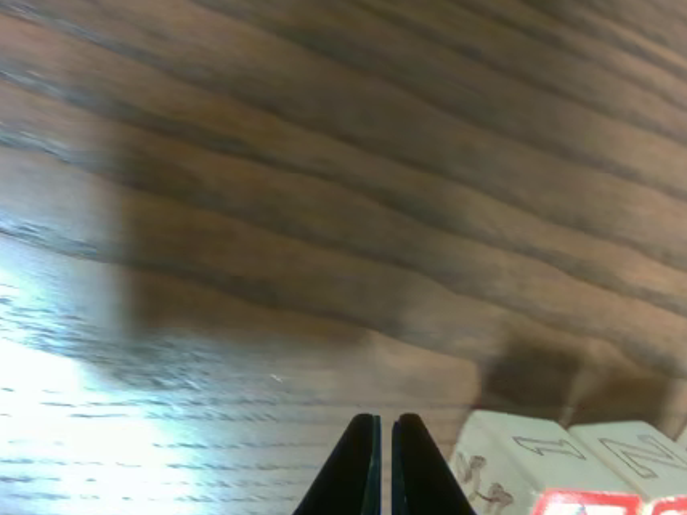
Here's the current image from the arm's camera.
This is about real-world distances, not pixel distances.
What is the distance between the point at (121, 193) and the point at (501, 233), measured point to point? about 7.8 centimeters
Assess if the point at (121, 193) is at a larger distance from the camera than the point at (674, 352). no
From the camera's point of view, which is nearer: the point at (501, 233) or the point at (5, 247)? the point at (5, 247)
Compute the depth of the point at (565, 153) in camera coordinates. about 11.5 centimeters
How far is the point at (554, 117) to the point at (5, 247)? about 10.9 centimeters
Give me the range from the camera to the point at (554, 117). about 11.2 centimeters
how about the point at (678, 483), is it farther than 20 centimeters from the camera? no
